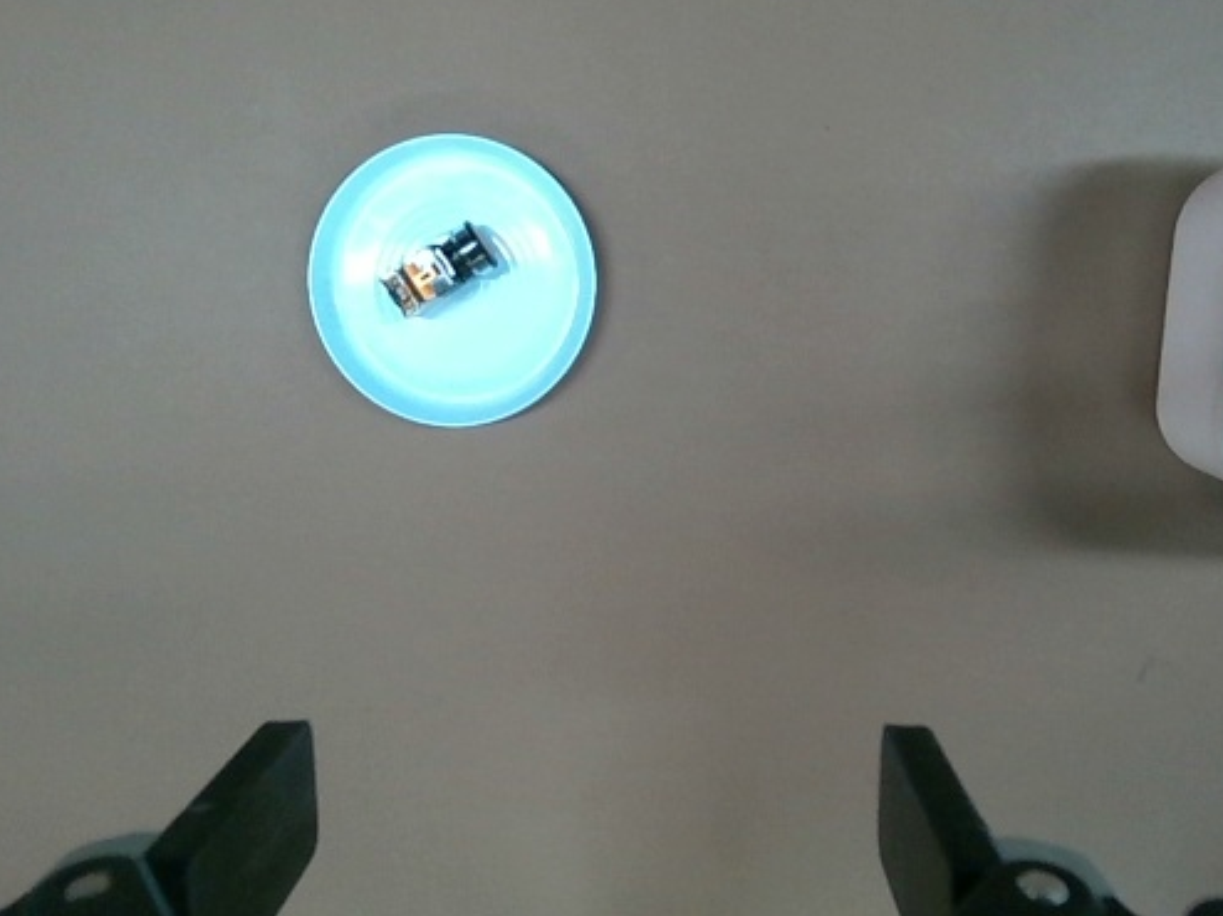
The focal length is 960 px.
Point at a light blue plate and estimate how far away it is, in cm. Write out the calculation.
Location: (461, 365)
Endpoints: (453, 134), (453, 424)
Span in the image = 424 - 134 = 290 px
Real span ≈ 18.4 cm
Distance = focal length * real span / span in the image = 960 * 18.4 / 290 = 60.9 cm
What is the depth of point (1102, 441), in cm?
63.1
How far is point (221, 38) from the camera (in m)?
0.612
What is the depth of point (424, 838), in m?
0.675
